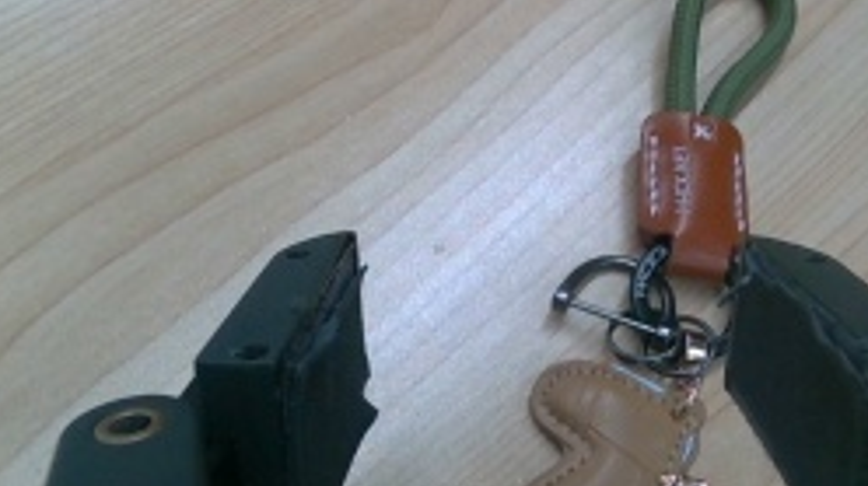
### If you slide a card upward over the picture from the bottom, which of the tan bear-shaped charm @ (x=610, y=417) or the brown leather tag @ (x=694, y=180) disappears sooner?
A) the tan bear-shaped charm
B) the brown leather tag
A

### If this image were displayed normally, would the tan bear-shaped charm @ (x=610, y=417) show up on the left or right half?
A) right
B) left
A

